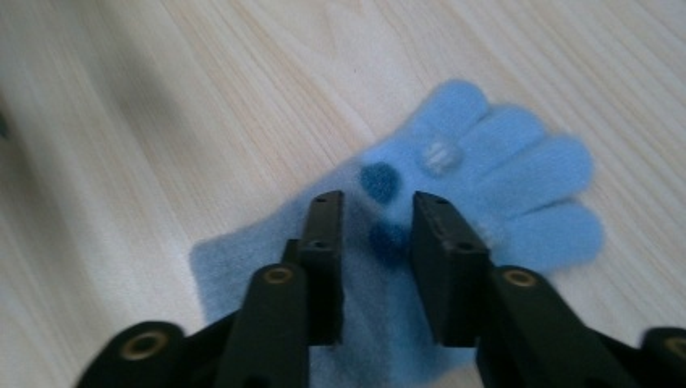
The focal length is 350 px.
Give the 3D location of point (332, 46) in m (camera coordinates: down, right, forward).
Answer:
(-0.064, -0.004, 0.151)

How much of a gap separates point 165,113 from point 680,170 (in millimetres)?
202

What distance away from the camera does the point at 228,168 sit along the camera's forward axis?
143 mm

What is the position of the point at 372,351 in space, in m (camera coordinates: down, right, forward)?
(0.055, 0.011, 0.121)

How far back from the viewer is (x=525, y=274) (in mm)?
69

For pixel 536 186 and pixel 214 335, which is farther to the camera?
pixel 536 186

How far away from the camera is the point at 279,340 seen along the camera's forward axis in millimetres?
53

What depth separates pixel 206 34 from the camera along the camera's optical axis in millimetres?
158

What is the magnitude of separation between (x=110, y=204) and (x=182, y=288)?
0.048 m

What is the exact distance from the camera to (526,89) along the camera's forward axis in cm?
13.9

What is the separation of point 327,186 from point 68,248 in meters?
0.107

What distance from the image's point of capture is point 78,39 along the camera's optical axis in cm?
16.3

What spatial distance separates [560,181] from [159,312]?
0.154 metres

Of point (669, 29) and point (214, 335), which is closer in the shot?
point (214, 335)

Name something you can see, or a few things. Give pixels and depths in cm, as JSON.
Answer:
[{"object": "glove", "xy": [503, 172], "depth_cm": 12.5}]

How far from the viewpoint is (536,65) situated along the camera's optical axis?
0.141 metres

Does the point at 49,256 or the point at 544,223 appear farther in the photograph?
the point at 49,256

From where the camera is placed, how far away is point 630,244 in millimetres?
123
